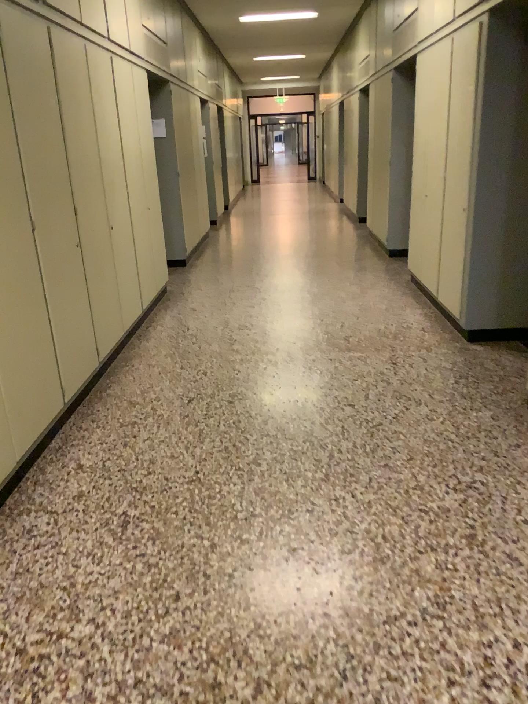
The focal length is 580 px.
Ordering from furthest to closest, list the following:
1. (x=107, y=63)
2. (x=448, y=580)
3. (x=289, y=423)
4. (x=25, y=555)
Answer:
(x=107, y=63) → (x=289, y=423) → (x=25, y=555) → (x=448, y=580)

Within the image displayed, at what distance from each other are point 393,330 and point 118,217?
2.32 m

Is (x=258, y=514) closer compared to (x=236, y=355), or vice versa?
(x=258, y=514)

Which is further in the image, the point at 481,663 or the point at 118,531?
the point at 118,531

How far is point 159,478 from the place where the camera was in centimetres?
278

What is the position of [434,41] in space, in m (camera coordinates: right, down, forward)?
(1.36, -2.41, 4.62)

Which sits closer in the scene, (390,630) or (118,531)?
(390,630)

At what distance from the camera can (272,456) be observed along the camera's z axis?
2.93 meters

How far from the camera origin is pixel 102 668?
5.86 feet

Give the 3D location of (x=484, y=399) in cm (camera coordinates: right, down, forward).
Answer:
(131, 32, 344)

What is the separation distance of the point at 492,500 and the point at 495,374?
4.82 feet

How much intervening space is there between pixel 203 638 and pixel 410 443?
153cm

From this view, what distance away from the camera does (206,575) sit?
2150 millimetres

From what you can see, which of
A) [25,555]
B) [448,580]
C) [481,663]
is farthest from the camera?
[25,555]

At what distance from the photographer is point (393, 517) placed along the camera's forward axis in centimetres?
242

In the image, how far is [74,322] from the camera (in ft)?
11.2

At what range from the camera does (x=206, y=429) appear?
128 inches

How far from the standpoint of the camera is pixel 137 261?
492 cm

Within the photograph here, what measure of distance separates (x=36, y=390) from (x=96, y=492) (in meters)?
0.60

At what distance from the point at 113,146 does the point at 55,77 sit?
3.39 feet

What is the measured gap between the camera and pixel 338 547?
7.42 feet

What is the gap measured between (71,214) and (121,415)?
1.21 metres

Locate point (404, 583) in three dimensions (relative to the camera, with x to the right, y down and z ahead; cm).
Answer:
(50, 85, 206)
